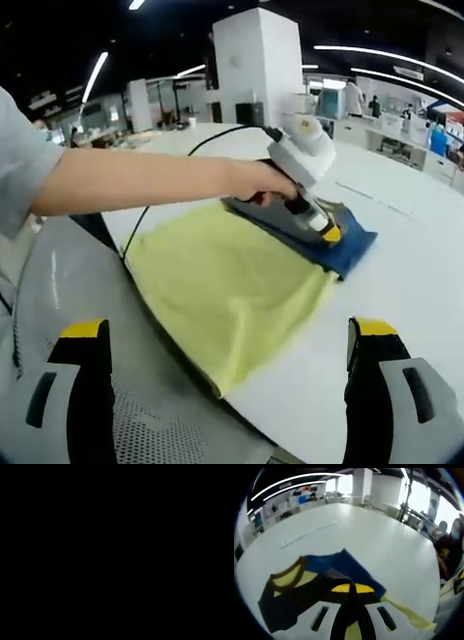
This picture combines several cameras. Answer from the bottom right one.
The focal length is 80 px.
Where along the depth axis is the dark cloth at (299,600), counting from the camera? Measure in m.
About 0.108 meters from the camera.
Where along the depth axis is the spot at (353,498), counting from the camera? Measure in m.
About 2.435 meters from the camera.
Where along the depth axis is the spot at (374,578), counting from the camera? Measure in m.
About 0.163 meters from the camera.
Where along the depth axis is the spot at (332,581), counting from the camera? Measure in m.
About 0.125 meters from the camera.
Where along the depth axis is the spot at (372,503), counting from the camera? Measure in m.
About 3.601 meters from the camera.
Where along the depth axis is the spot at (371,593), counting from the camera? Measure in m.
About 0.080 meters from the camera.
